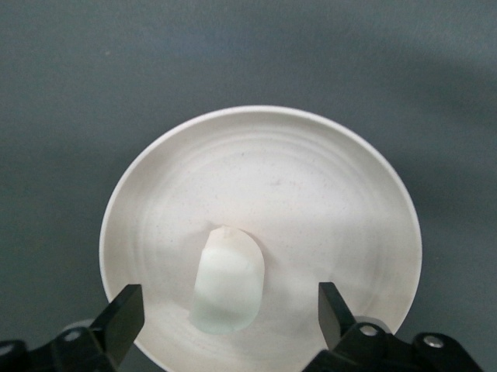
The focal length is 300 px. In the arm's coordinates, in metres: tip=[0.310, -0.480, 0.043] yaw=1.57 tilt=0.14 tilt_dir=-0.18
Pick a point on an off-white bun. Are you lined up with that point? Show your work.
Off-white bun: at (229, 283)
Spot straight below the gripper: (235, 280)
Error right in the image ≈ -0.003 m
Error up in the image ≈ -0.002 m
Image right, in the arm's axes = (cos(yaw), sin(yaw)) = (cos(1.57), sin(1.57)) = (0.001, 1.000)
Image up, in the arm's axes = (-sin(yaw), cos(yaw)) = (-1.000, 0.001)
Move = error right · image right + error up · image up = -0.003 · (0.001, 1.000) + (-0.002) · (-1.000, 0.001) = (0.002, -0.003) m
Goal = tip + move = (0.310, -0.480) + (0.002, -0.003) = (0.312, -0.483) m
Distance to move = √(0.002² + (-0.003)²) = 0.004 m
Lined up (within 0.02 m)? 0.004 < 0.02, so yes
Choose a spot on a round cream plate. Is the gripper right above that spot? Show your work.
Round cream plate: at (272, 178)
Spot straight below the gripper: (235, 280)
Error right in the image ≈ 0.025 m
Error up in the image ≈ 0.059 m
Image right, in the arm's axes = (cos(yaw), sin(yaw)) = (cos(1.57), sin(1.57)) = (0.001, 1.000)
Image up, in the arm's axes = (-sin(yaw), cos(yaw)) = (-1.000, 0.001)
Move = error right · image right + error up · image up = 0.025 · (0.001, 1.000) + 0.059 · (-1.000, 0.001) = (-0.059, 0.025) m
Goal = tip + move = (0.310, -0.480) + (-0.059, 0.025) = (0.251, -0.455) m
Distance to move = √((-0.059)² + 0.025²) = 0.064 m
Lined up (within 0.02 m)? 0.064 ≥ 0.02, so no
